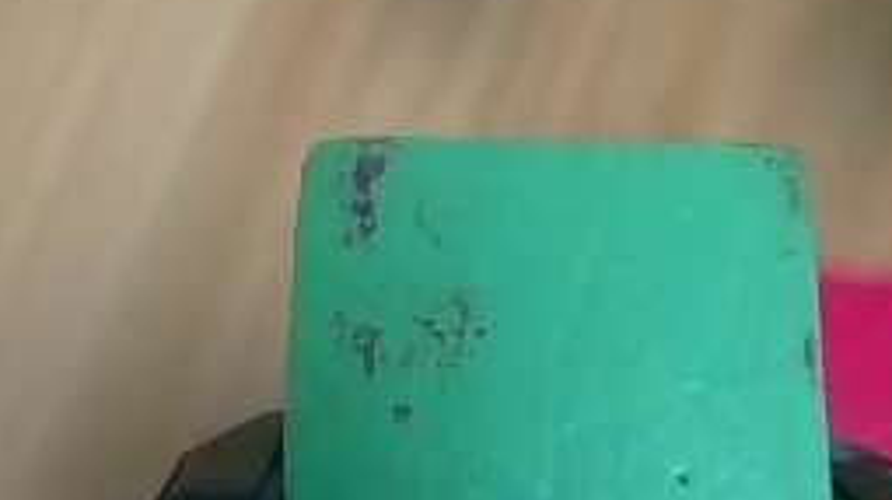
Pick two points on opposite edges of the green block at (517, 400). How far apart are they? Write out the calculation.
True span ≈ 4.0 cm
Edge pixels: (284, 394), (823, 408)
Apparent span = √((823 - 284)² + (408 - 394)²) = 539 px
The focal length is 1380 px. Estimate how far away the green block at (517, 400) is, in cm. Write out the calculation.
Distance from the camera = focal length × true span / apparent span = 1380 × 4.0 / 539 = 10.2 cm
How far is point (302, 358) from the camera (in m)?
0.103
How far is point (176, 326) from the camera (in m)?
0.224
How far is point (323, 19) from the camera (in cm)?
24.5
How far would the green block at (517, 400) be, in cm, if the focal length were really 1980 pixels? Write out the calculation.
Distance from the camera = focal length × true span / apparent span = 1980 × 4.0 / 539 = 14.7 cm
